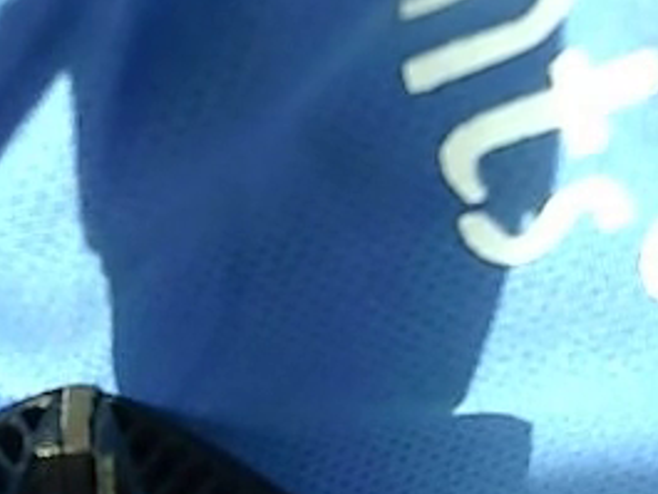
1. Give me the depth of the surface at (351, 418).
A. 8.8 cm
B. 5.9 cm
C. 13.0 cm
C
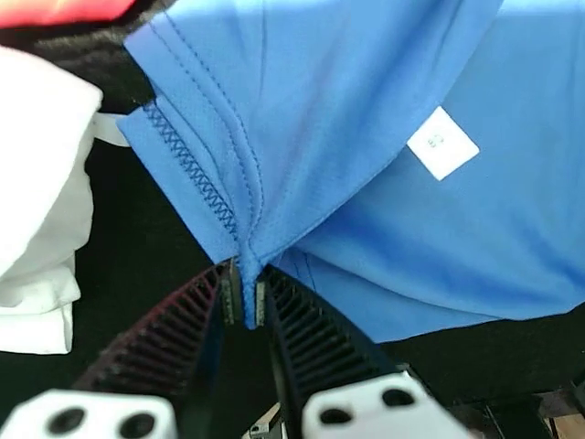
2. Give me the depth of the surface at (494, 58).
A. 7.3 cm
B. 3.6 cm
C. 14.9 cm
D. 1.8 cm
C
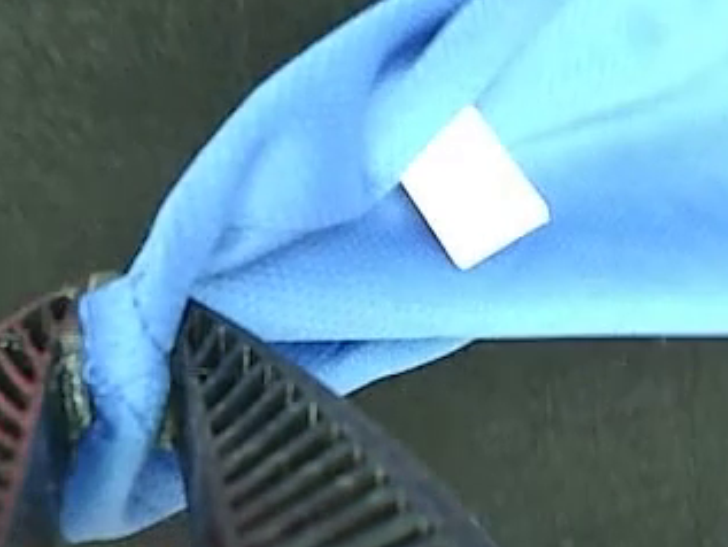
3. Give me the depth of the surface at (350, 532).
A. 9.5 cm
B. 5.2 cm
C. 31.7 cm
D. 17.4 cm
A
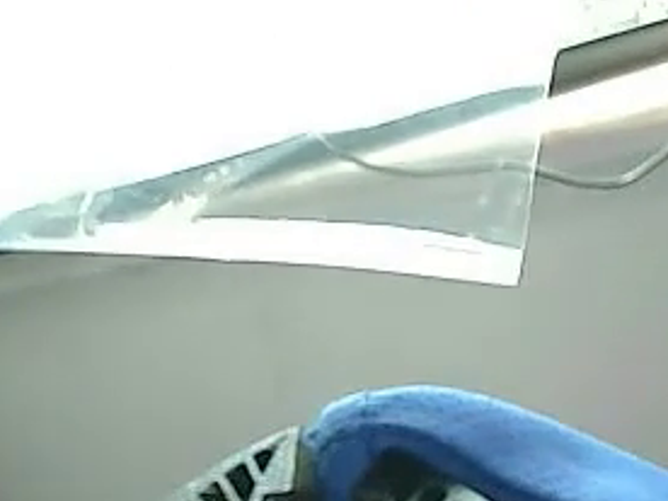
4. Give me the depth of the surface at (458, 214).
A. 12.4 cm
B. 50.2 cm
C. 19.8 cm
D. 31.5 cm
B
